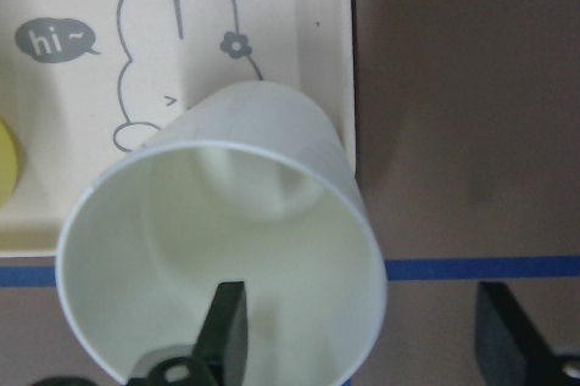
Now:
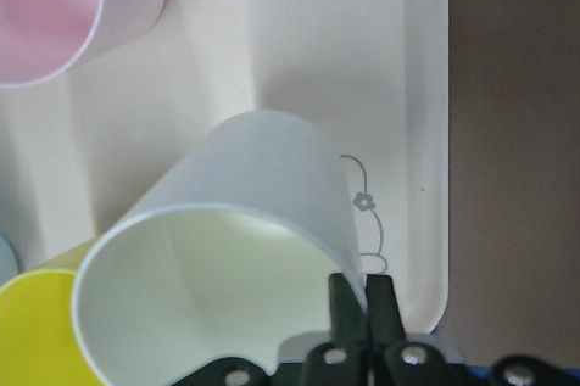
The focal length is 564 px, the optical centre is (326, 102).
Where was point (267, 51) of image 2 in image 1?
out of view
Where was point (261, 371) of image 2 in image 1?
on the gripper
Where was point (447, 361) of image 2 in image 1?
on the gripper
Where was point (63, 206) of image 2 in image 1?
out of view
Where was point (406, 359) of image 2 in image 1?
on the gripper
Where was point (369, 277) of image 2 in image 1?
on the gripper
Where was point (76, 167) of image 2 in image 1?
out of view
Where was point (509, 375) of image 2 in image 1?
on the gripper
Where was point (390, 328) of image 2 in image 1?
on the gripper
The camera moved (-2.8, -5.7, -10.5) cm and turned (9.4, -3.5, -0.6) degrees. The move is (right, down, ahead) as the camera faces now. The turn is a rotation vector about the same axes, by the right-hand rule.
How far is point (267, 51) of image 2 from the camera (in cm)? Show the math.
In image 1: out of view, so can't triangulate
Estimated depth: about 29.0 cm
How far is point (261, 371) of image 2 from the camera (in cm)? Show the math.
In image 1: it moves with the camera, so can't triangulate
Estimated depth: about 10.8 cm
